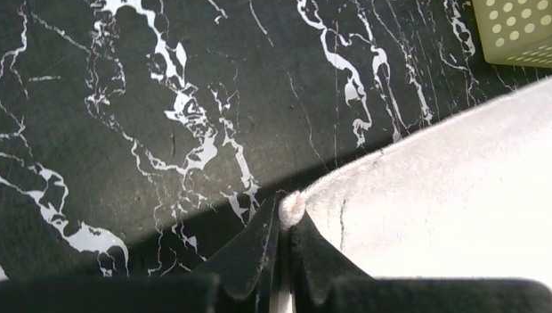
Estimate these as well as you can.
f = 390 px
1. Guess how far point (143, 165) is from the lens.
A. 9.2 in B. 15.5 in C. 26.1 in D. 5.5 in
A
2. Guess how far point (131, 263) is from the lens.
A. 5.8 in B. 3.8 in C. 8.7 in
C
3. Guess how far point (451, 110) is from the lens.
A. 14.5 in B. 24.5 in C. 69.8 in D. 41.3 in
A
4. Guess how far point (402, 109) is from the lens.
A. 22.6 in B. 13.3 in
B
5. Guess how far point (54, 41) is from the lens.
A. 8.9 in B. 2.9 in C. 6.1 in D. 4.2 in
A
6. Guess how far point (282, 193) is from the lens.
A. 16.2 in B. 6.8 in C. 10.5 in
C
